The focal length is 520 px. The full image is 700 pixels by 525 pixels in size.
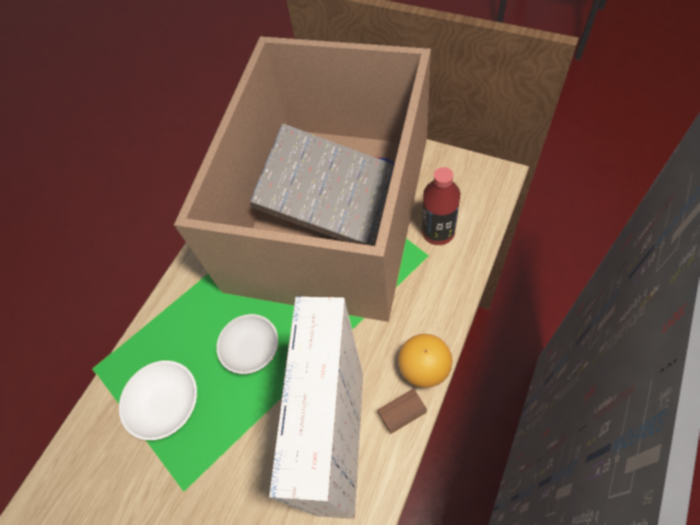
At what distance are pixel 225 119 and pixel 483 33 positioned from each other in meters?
0.482

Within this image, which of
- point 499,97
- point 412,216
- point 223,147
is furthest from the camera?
point 499,97

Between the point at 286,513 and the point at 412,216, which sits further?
the point at 412,216

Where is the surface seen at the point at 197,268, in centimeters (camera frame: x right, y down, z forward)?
(-28.0, 1.1, 95.7)

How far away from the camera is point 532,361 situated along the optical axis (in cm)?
171.9

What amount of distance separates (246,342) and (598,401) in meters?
0.552

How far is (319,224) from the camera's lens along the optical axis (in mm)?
893

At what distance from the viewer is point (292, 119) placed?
3.502ft

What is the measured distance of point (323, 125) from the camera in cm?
106.1

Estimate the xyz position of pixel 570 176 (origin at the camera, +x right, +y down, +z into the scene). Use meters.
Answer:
(0.870, -0.339, 2.061)

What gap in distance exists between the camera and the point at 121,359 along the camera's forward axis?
88.3 cm

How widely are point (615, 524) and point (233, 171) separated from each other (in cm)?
70.7

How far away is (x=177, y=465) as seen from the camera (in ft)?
2.588

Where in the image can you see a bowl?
(158, 400)

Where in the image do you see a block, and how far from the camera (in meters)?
(401, 410), 0.771 meters

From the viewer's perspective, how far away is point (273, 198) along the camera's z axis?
2.933 feet

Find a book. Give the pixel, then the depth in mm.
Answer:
[324, 187], 911 mm

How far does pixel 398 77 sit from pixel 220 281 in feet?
1.536

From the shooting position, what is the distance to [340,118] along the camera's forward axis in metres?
1.033

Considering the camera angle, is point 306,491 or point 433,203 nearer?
point 306,491
